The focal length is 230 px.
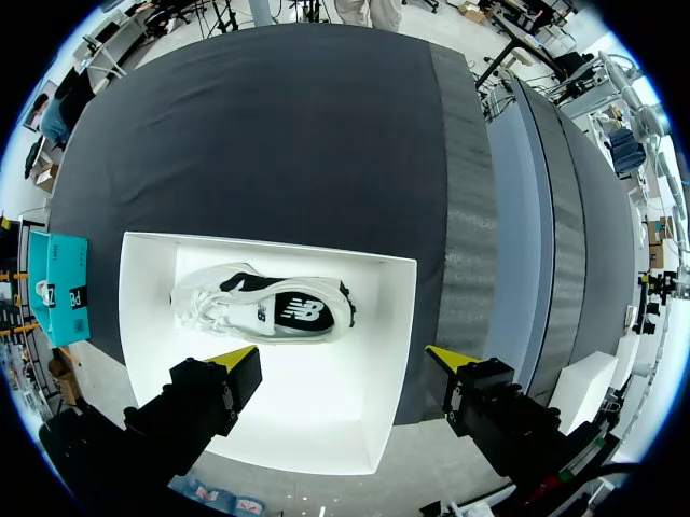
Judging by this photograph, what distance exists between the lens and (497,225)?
0.386m

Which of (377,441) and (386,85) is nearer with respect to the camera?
(377,441)

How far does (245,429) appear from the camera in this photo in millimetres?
292

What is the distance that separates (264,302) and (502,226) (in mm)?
711

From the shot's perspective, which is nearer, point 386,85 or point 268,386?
point 268,386

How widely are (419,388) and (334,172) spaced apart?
1.379 ft

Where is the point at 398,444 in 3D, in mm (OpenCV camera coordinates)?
(118, 387, 365)

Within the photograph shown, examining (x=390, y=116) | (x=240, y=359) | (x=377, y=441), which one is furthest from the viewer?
(x=390, y=116)

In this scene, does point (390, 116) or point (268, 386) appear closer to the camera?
point (268, 386)

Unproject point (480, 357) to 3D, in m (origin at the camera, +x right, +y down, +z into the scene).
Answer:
(0.282, 0.192, 0.379)

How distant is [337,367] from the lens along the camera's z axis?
1.155ft

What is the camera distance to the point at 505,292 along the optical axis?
550 mm

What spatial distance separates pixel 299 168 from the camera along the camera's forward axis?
1.169 ft

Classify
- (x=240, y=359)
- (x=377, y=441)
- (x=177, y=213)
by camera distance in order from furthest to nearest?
(x=177, y=213)
(x=377, y=441)
(x=240, y=359)

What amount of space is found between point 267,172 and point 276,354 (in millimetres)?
307

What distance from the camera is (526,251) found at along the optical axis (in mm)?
506

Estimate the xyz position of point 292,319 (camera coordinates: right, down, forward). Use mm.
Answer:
(-71, 78, 307)

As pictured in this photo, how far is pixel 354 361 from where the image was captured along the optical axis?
354 millimetres

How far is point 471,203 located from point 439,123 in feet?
0.595

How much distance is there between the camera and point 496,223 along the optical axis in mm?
386

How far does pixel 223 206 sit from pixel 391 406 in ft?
1.291

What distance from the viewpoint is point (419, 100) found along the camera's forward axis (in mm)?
375

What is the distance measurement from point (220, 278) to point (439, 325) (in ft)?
1.213
